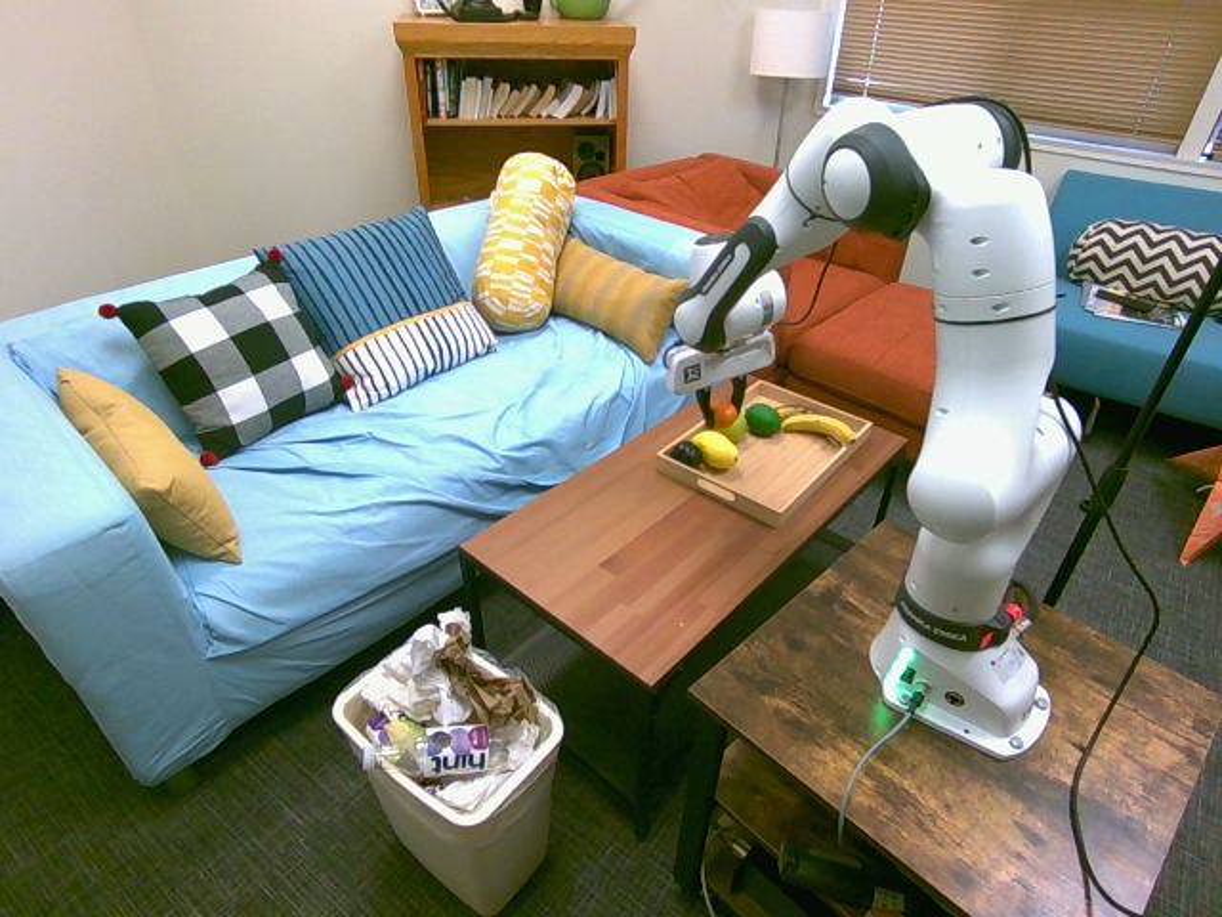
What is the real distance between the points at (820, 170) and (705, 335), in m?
0.297
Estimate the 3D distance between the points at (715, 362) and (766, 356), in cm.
10.0
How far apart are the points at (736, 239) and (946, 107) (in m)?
0.300
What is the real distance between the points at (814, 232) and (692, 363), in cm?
38.5
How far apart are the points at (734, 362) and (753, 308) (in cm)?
19.8
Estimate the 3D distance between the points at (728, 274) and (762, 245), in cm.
7.5
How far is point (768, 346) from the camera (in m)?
1.326
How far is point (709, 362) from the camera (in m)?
1.302
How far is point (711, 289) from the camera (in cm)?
107.0
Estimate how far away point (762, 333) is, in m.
1.290
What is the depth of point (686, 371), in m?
1.293
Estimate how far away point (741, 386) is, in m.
1.362
